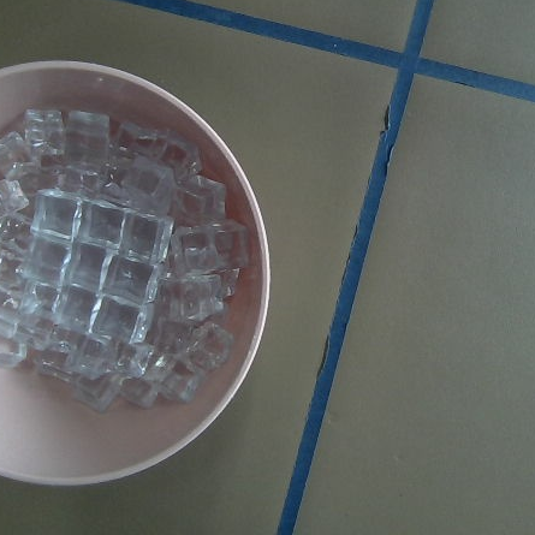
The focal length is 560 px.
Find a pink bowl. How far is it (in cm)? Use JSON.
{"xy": [16, 423], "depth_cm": 30.2}
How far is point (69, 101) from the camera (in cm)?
29.6
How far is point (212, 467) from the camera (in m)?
0.36
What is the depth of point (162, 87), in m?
0.35
